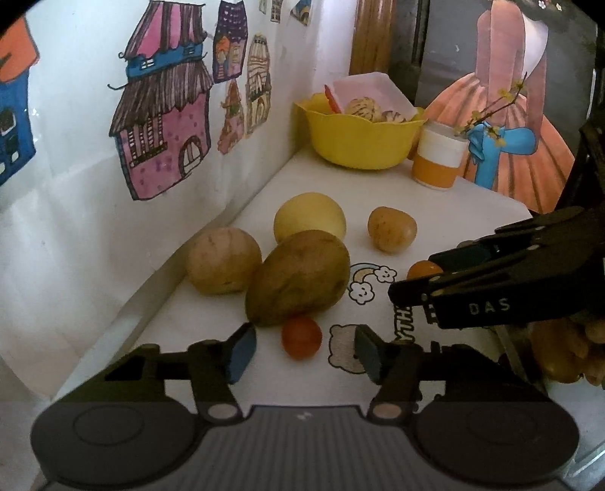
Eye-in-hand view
Could you check which is nearer to the camera, the small orange at [301, 334] or the yellow bowl?
the small orange
Where along the depth axis is the pale yellow fruit at [307, 210], counting from the camera? Roughly is fine.
approx. 21cm
